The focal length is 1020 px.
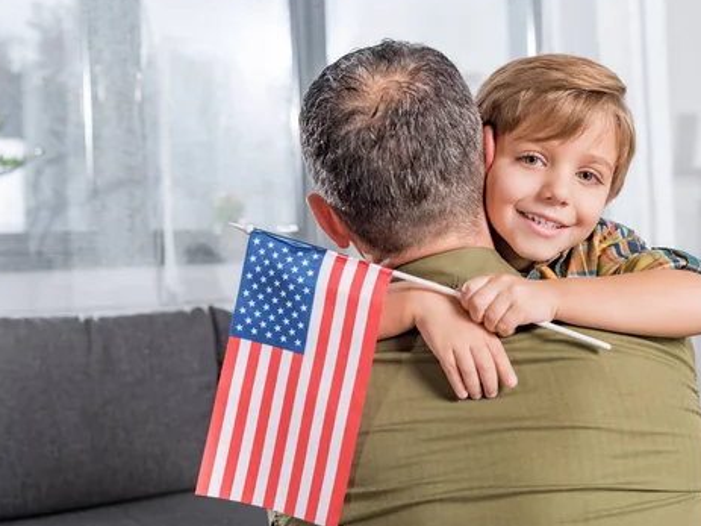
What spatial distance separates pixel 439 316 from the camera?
87 centimetres

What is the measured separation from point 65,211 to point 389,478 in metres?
2.43

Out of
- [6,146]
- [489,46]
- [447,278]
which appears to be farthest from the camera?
[489,46]

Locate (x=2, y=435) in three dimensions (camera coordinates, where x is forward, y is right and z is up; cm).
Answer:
(241, -81, -40)

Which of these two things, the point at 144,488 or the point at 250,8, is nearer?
the point at 144,488

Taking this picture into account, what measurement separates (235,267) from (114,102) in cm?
66

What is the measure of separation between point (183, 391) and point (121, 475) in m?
0.26

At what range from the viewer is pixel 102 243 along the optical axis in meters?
3.14

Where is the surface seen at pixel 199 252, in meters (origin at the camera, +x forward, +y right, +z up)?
(3.33, -0.49, 0.03)

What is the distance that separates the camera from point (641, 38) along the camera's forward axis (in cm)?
425

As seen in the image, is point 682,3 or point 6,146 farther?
point 682,3

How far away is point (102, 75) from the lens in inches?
123

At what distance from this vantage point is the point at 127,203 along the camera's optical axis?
3.17m

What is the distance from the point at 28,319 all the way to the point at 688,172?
118 inches

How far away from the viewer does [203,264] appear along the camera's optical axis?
3335 mm

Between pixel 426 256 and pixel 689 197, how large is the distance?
3.81m

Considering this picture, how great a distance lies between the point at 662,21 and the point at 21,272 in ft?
9.25

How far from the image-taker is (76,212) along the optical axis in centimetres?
311

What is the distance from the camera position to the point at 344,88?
86 cm

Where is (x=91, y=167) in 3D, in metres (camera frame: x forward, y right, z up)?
(3.12, -0.78, 0.29)

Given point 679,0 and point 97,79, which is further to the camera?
point 679,0

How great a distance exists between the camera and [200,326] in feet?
9.13

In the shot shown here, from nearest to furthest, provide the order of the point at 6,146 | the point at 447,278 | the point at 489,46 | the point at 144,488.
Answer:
the point at 447,278 → the point at 144,488 → the point at 6,146 → the point at 489,46
